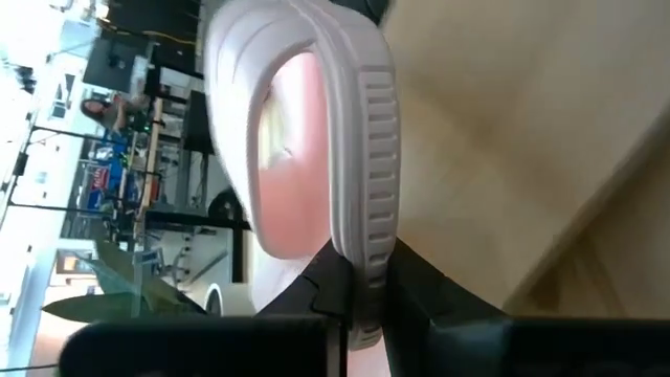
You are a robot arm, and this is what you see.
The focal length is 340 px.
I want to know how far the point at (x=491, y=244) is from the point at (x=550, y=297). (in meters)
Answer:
0.05m
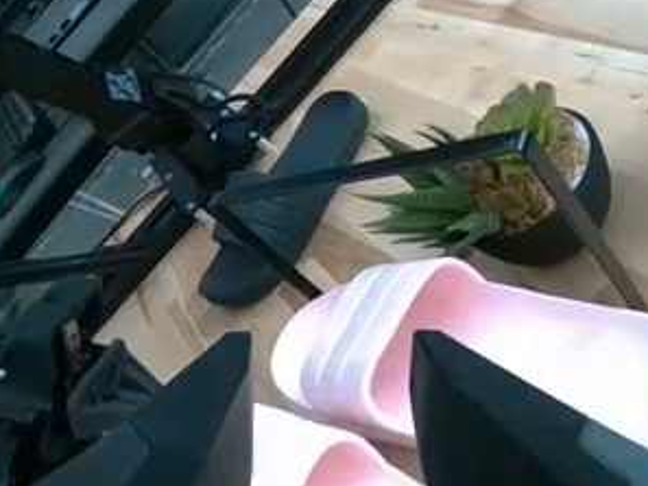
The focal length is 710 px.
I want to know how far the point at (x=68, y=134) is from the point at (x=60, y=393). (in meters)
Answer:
0.90m
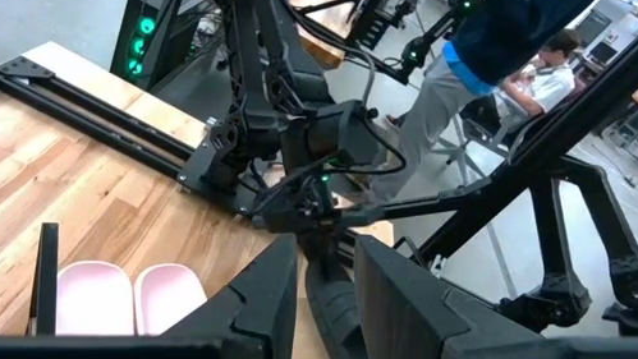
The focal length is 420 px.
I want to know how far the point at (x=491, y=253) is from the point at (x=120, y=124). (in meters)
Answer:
2.73m
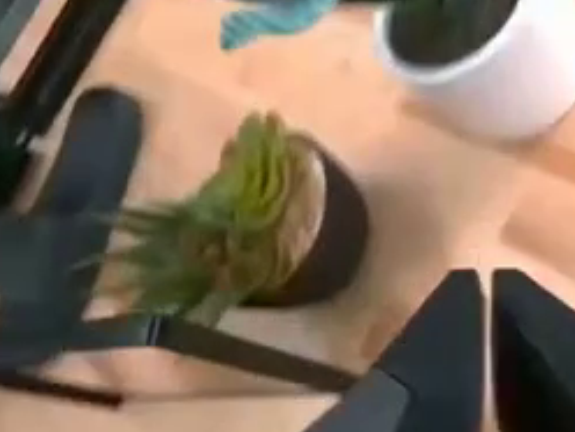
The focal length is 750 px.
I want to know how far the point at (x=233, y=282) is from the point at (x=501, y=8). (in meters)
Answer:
0.19m
